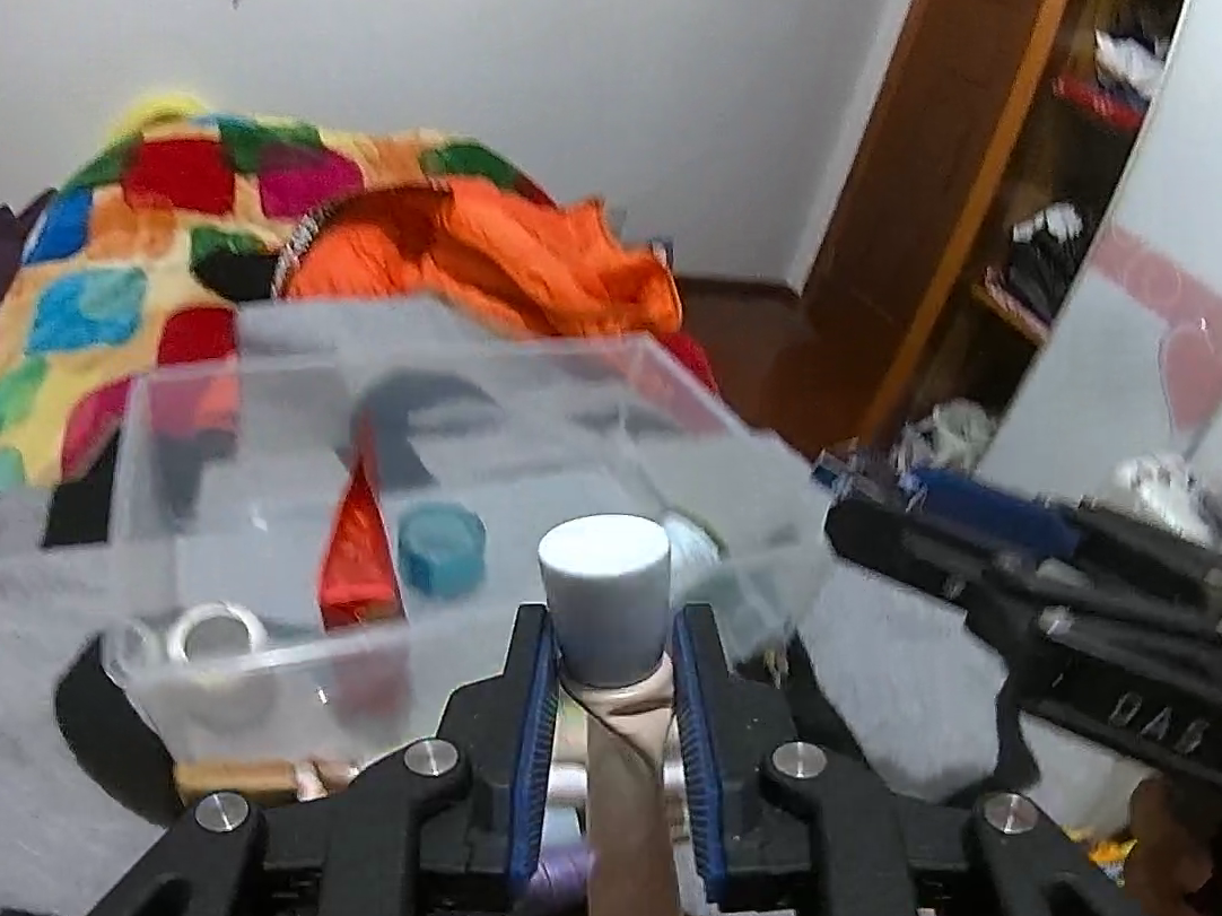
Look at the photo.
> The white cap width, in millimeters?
roughly 20mm
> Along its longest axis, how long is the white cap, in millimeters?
roughly 30mm
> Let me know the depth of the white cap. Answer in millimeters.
roughly 107mm
